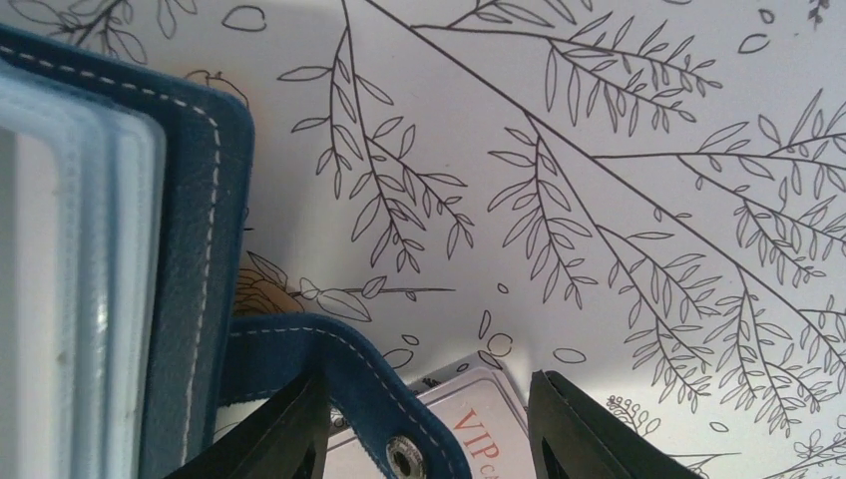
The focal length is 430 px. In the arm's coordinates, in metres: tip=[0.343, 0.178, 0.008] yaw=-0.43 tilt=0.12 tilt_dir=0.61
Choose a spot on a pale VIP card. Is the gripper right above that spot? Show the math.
Pale VIP card: pixel (474, 403)
Going straight down, the gripper lands at: (433, 395)
Gap right in the picture ≈ 0.008 m
Gap up in the picture ≈ -0.002 m
Picture right, in the arm's axes = (cos(yaw), sin(yaw)) = (cos(-0.43), sin(-0.43)) = (0.909, -0.417)
Picture up, in the arm's axes = (-sin(yaw), cos(yaw)) = (0.417, 0.909)
Move = gap right × picture right + gap up × picture up = 0.008 × (0.909, -0.417) + (-0.002) × (0.417, 0.909) = (0.006, -0.005) m
Target = tip + move = (0.343, 0.178) + (0.006, -0.005) = (0.349, 0.173) m
Length of the move = √(0.006² + (-0.005)²) = 0.008 m
Lined up (within 0.02 m)? 0.008 < 0.02, so yes
